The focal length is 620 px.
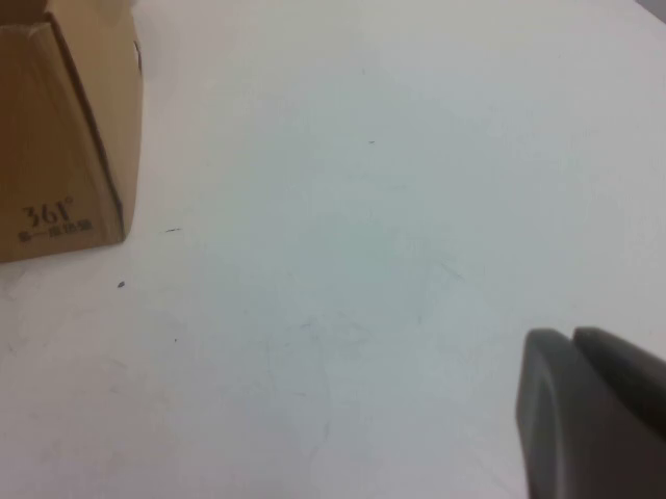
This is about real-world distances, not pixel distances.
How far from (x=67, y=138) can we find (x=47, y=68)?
3.5 centimetres

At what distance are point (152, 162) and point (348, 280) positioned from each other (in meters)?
0.168

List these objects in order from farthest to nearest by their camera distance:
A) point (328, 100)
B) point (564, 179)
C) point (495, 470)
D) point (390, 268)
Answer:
point (328, 100)
point (564, 179)
point (390, 268)
point (495, 470)

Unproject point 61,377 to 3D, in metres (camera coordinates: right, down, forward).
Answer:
(-0.115, 0.053, 0.277)

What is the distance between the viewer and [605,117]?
0.419m

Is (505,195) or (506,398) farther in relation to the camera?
(505,195)

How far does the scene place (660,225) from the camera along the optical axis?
33.6cm

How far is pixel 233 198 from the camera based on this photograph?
14.64 inches

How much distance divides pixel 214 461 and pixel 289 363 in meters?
0.054

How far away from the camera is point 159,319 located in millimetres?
300

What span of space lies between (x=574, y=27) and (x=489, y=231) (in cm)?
29.0

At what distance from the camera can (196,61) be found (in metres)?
0.517

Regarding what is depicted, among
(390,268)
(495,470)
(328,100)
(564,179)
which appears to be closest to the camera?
(495,470)

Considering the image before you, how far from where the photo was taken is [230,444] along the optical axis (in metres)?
0.248

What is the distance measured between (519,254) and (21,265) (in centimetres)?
26.2

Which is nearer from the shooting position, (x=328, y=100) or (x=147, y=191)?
(x=147, y=191)

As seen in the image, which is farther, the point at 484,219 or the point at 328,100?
the point at 328,100

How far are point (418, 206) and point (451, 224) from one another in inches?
0.90

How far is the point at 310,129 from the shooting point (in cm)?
42.7

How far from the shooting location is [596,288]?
303 millimetres

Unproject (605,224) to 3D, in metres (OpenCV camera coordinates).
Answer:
(0.151, -0.018, 0.339)

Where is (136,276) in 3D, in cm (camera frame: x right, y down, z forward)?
(-9.7, 1.0, 32.4)

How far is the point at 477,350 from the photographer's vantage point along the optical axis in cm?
27.8
